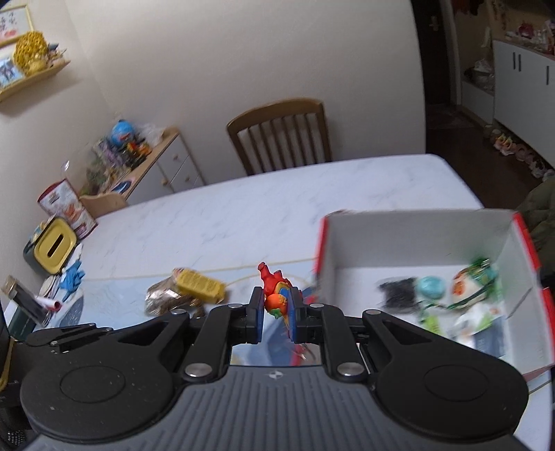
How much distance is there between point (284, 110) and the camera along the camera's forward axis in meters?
1.057

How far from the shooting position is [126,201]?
2.686 ft

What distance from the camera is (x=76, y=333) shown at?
19.0 centimetres

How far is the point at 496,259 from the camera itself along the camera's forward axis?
0.290 meters

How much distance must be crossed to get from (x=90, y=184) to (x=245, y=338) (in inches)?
44.98

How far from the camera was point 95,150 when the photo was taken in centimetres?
98.5

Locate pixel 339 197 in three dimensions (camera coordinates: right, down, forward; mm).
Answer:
(131, -70, 520)

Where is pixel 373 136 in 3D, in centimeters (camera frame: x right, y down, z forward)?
(50.9, -49.4, 121.4)

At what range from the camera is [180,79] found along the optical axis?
41.36 inches

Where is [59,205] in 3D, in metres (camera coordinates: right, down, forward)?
(-0.754, -0.091, 0.667)

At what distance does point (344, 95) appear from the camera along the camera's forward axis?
108.4cm

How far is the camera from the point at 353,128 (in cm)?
120.0

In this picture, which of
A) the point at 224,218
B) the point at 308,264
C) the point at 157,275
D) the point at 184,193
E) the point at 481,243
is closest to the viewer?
the point at 481,243

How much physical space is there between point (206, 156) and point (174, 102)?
35.8cm

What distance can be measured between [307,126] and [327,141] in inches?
4.52

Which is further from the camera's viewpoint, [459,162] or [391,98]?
[459,162]

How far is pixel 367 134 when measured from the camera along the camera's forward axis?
1.210m

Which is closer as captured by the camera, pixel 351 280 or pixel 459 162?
pixel 351 280

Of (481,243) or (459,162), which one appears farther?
(459,162)

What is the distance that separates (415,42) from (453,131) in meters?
1.488

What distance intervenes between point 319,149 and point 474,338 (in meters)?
1.104

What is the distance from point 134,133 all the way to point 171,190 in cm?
41.6

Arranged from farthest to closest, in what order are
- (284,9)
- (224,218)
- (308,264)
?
(284,9), (224,218), (308,264)
